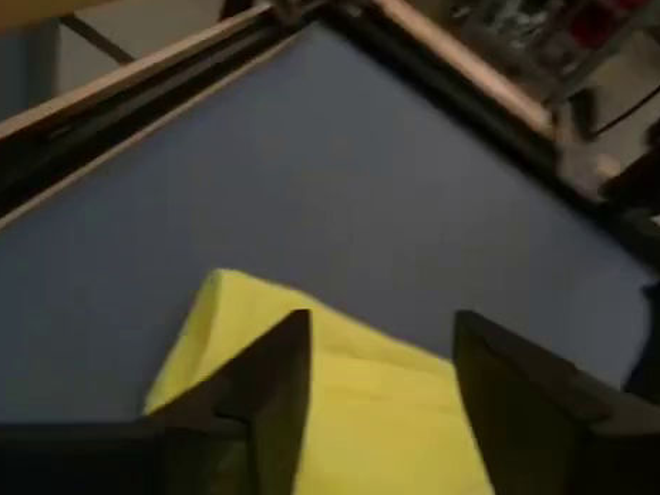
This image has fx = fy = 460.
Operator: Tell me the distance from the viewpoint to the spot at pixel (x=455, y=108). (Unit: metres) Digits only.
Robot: 0.449
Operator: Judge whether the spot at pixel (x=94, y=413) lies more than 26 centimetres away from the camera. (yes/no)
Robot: No
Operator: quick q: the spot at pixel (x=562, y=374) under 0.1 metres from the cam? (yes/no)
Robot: Yes
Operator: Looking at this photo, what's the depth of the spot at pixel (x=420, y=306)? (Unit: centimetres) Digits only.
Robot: 27.1
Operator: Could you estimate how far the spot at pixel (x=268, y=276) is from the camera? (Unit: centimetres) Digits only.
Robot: 24.1
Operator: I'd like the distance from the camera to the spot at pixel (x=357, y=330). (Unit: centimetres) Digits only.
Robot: 23.3
